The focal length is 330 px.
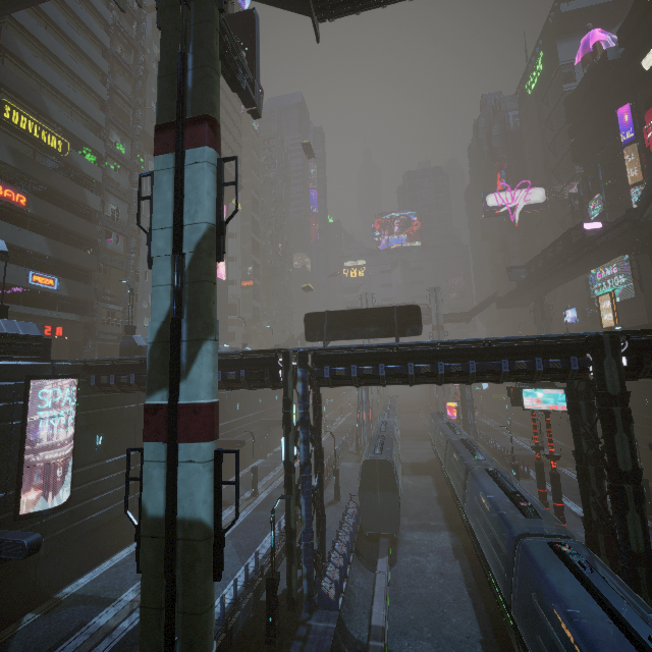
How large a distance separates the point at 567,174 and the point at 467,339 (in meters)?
75.4

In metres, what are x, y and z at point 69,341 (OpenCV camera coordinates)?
(-24.66, 1.52, 31.38)

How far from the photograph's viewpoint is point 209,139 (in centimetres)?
1034

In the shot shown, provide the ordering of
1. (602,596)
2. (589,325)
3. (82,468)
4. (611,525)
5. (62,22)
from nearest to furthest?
(602,596) < (611,525) < (82,468) < (62,22) < (589,325)

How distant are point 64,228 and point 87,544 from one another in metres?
25.1

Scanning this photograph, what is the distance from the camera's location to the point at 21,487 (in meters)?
15.2

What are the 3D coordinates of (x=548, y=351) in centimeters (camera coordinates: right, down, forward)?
(954, 111, 1397)

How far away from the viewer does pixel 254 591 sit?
15531 millimetres

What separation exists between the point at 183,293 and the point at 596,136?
220 feet

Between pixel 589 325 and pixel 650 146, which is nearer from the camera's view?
pixel 650 146

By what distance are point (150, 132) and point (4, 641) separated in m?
50.6

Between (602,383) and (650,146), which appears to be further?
(650,146)

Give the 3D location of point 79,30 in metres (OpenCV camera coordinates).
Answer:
(-23.78, -28.61, 31.52)

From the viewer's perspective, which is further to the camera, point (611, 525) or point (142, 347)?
point (142, 347)

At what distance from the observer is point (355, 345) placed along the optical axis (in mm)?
15125

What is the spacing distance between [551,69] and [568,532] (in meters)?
90.9

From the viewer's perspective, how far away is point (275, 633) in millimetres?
13266

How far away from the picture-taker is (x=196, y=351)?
946 cm

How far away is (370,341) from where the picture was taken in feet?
226

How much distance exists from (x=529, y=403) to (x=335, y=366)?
14502mm

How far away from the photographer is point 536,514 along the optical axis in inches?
512

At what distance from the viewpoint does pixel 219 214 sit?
33.5 feet

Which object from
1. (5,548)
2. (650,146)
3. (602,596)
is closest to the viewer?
(602,596)
